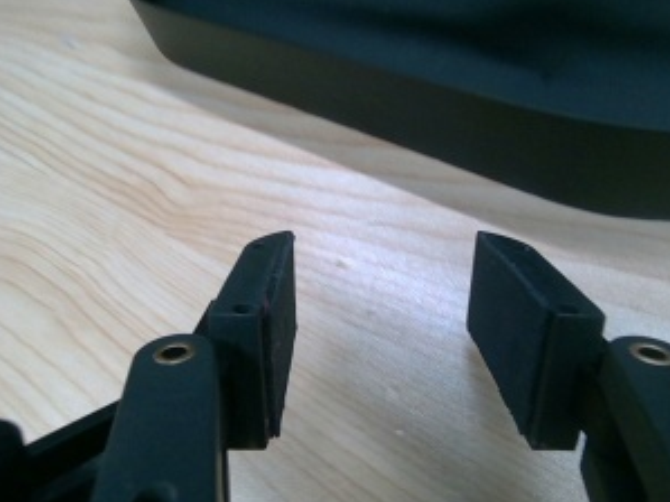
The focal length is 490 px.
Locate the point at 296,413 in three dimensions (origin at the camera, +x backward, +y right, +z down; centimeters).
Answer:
(-11.4, -0.9, 3.8)

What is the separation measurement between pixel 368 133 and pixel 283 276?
0.269ft

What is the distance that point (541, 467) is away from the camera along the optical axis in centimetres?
9.7

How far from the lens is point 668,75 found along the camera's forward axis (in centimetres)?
14.1

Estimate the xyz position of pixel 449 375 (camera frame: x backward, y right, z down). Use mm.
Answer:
(-111, 26, 29)

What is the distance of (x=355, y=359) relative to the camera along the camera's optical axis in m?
0.118

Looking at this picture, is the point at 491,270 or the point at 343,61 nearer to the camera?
the point at 491,270

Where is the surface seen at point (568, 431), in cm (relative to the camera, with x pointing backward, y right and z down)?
(-7.5, 3.6, 2.8)

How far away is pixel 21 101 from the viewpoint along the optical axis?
0.716 ft

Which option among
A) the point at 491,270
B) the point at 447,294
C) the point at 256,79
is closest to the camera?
the point at 491,270

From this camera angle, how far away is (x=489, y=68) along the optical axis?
0.159 m

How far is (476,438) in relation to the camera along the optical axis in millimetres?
103

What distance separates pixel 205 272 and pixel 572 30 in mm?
143

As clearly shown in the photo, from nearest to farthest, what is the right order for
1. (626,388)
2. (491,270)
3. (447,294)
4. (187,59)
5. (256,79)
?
(626,388), (491,270), (447,294), (256,79), (187,59)

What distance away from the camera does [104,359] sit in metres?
0.134

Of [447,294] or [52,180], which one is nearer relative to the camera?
[447,294]

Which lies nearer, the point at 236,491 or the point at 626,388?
the point at 626,388

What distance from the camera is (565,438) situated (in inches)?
2.96

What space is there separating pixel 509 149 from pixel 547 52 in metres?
0.058

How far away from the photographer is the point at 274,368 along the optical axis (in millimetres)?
77

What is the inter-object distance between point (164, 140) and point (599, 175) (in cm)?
14.3
